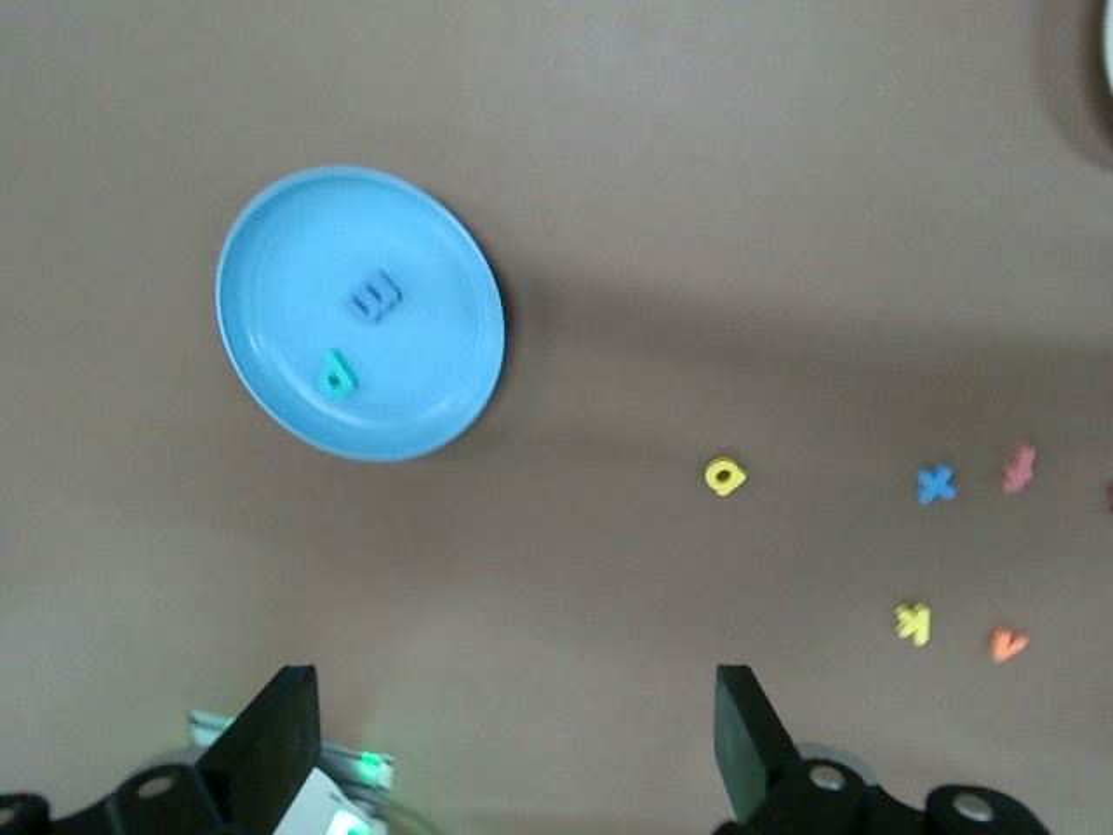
Q: Width across the blue plate, please. Answer in a sentence.
A: Edge to edge, the blue plate spans 19.9 centimeters.
